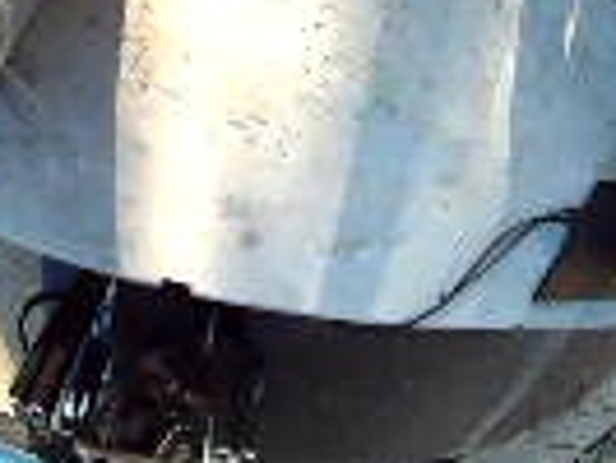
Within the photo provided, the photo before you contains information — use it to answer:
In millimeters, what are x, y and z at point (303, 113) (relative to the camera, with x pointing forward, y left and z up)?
(341, 6, 118)

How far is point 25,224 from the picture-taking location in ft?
1.178

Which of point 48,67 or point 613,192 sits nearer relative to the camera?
point 48,67

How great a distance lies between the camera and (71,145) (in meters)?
0.321

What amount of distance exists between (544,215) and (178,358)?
653 mm

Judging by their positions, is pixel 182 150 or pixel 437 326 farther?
pixel 437 326

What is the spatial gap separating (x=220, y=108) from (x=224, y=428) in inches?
14.16

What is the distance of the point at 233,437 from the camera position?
0.385 meters

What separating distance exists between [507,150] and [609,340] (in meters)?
2.368

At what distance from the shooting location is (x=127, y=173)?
1.136 feet

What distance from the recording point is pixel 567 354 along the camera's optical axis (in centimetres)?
169.8

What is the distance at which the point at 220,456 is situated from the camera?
378mm

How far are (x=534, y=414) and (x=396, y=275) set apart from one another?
2.408 meters

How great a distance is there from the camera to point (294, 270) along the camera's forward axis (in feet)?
1.452

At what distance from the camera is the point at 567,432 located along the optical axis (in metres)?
2.494

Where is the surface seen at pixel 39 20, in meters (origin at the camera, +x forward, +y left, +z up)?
(0.250, 0.272, 0.188)

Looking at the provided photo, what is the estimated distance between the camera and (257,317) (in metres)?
1.136

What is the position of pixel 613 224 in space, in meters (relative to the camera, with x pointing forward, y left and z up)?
(0.503, -0.552, -0.017)

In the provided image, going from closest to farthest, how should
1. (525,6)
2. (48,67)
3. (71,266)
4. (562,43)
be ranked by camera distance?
(48,67) < (525,6) < (562,43) < (71,266)

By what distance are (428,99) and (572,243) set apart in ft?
1.259

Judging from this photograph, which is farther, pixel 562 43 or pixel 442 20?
pixel 562 43

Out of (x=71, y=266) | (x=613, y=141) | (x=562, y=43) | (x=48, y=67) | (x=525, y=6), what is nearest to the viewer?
(x=48, y=67)

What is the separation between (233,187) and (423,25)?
269 millimetres
